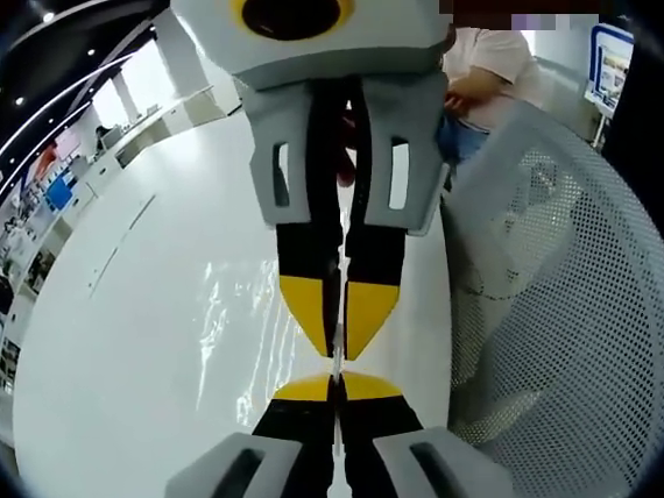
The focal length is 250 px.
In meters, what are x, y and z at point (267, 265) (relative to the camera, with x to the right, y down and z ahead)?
(-0.071, 0.018, 0.266)

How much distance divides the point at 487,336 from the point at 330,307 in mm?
142

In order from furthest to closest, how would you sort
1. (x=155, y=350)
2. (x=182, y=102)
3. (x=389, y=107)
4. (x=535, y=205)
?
(x=182, y=102) → (x=155, y=350) → (x=535, y=205) → (x=389, y=107)

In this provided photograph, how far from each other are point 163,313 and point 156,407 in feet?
0.390

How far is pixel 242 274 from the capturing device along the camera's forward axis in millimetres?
265

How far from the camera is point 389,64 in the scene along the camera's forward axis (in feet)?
0.218

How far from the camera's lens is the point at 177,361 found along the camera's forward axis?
0.204 metres

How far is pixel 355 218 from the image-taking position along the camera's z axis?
10.0 centimetres

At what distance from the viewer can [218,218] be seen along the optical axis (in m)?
0.345

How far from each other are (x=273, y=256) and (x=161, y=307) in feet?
0.543

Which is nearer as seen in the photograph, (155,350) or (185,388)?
(185,388)

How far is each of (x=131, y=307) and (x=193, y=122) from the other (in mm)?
3828

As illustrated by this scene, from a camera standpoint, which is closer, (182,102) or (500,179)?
(500,179)

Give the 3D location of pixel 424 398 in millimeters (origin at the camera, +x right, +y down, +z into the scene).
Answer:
(70, 113, 153)

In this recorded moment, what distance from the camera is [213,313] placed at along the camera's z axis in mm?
236

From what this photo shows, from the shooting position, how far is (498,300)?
16.7 cm

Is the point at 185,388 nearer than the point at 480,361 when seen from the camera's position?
No

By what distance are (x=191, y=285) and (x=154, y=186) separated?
444 millimetres

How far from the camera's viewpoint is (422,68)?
0.214ft

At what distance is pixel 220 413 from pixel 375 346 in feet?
0.496

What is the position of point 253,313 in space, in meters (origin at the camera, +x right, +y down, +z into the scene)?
(-0.078, 0.063, 0.229)

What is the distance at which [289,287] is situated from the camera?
0.116 metres

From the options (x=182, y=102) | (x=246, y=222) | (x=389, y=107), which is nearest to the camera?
(x=389, y=107)
